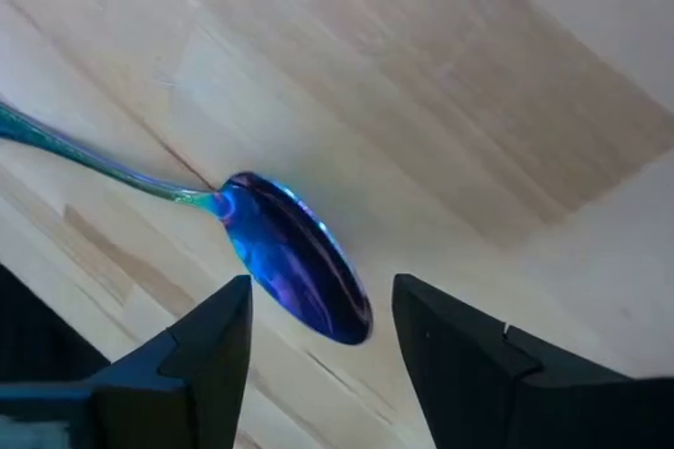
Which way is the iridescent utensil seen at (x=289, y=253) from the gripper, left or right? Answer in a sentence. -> Relative to the end effector, the iridescent utensil seen at (x=289, y=253) falls on the left.
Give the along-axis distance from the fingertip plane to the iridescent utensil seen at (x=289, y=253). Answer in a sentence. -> The approach depth from the fingertips to the iridescent utensil seen at (x=289, y=253) is about 0.6 in.
